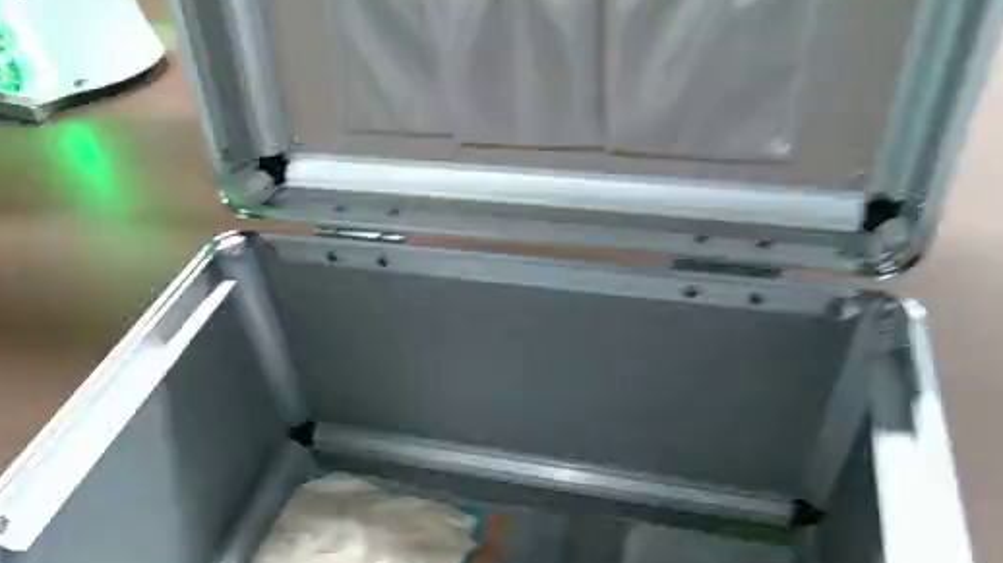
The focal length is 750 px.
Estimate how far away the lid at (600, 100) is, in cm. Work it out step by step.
Actual size ~ 25.5 cm
Endpoints: (202, 100), (974, 100)
Size in the image = 974 - 202 = 772 px
Depth = focal length * actual size / size in the image = 750 * 25.5 / 772 = 24.8 cm
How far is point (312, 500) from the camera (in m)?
0.34
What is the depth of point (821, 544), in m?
0.29
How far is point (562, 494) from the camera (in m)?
0.33
